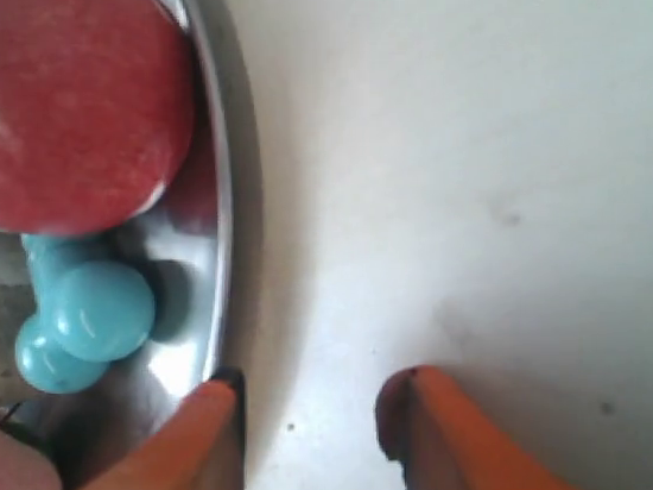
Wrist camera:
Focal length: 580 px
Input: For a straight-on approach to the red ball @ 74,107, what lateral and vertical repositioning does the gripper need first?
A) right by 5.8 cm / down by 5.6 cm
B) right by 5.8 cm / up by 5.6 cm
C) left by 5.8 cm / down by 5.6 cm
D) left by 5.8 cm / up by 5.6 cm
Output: D
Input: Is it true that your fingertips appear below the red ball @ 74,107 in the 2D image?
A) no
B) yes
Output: B
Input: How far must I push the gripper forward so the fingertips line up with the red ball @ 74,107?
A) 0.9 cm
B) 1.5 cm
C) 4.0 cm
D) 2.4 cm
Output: C
